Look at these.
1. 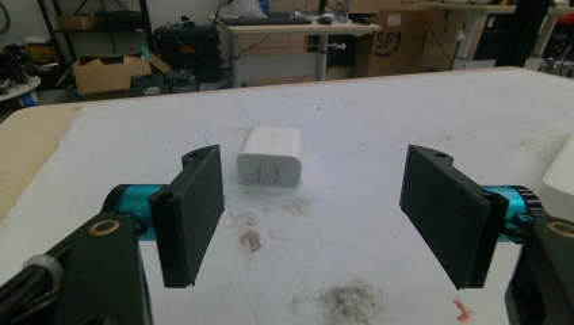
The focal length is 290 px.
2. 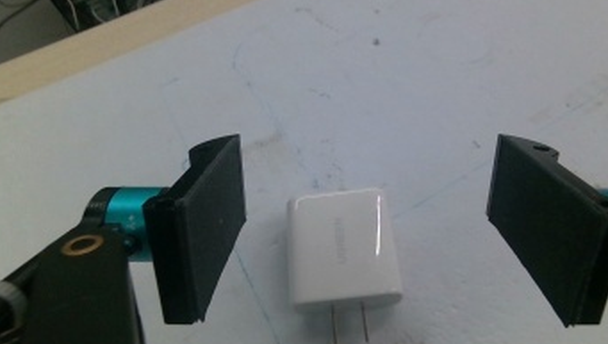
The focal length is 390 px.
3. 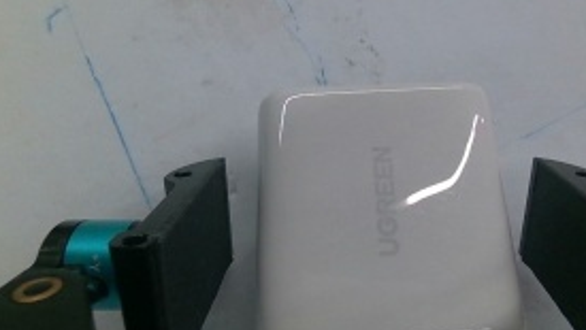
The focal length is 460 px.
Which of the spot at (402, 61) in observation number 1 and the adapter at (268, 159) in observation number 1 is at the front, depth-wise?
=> The adapter at (268, 159) in observation number 1, I think.
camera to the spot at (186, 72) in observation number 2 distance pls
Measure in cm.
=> Maybe 26.6 cm.
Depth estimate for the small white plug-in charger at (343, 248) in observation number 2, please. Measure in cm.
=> That's 16.5 cm.
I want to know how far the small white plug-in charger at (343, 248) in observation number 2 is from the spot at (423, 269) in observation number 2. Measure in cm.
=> That's roughly 4.6 cm.
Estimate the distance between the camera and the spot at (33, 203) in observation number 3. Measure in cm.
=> Looks like 11.8 cm.
